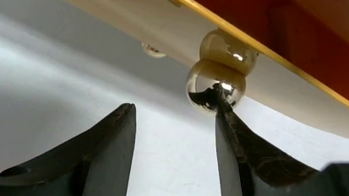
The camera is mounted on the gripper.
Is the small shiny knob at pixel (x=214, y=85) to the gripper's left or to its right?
right
